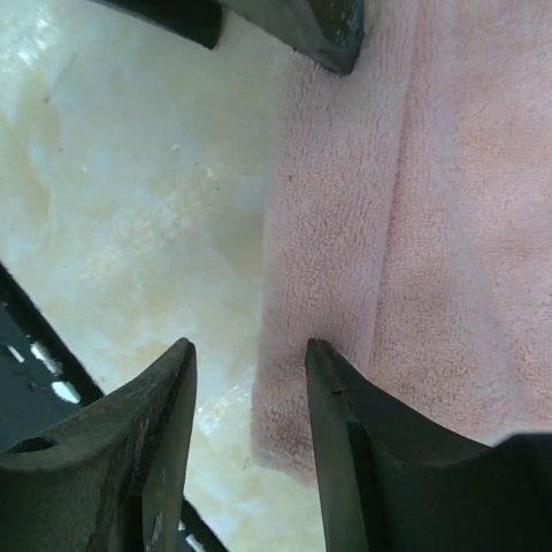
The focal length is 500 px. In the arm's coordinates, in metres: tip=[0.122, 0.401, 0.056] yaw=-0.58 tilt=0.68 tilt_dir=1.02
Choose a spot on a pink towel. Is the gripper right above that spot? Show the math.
Pink towel: pixel (512, 204)
Spot straight below the gripper: (256, 324)
Gap right in the image ≈ 0.083 m
Gap up in the image ≈ 0.043 m
Image right, in the arm's axes = (cos(yaw), sin(yaw)) = (cos(-0.58), sin(-0.58)) = (0.836, -0.548)
Image up, in the arm's axes = (-sin(yaw), cos(yaw)) = (0.548, 0.836)
Move = gap right * image right + gap up * image up = 0.083 * (0.836, -0.548) + 0.043 * (0.548, 0.836) = (0.093, -0.010) m
Goal = tip + move = (0.122, 0.401) + (0.093, -0.010) = (0.215, 0.391) m
Distance to move = sqrt(0.093^2 + (-0.010)^2) = 0.094 m
Lined up (within 0.02 m)? 0.094 >= 0.02, so no
